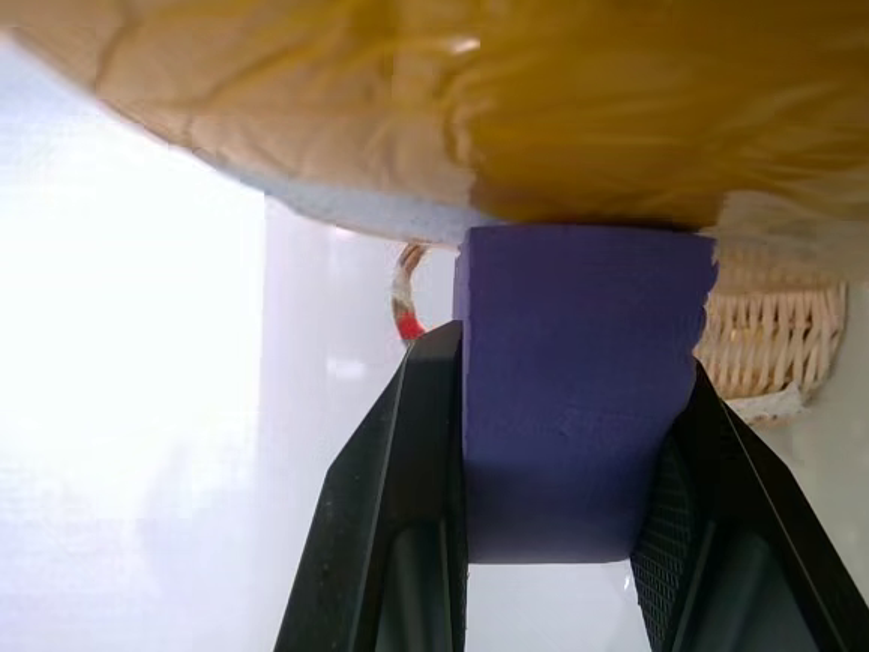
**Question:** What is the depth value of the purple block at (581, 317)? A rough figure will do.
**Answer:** roughly 6 centimetres

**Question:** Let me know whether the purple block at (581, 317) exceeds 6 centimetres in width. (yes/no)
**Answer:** no

